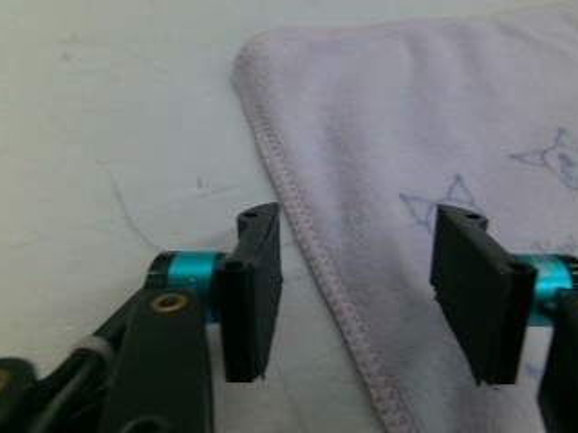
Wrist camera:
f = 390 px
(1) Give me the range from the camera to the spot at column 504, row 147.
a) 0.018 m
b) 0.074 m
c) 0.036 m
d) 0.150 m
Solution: d
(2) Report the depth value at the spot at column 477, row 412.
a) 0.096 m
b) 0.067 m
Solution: a
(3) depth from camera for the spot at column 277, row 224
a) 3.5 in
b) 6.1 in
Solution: a
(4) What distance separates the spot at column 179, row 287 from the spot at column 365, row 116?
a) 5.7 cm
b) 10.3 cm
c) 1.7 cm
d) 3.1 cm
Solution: b
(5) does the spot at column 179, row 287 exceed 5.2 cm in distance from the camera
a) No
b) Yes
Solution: b
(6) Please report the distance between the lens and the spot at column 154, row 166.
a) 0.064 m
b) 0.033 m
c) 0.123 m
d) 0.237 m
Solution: c
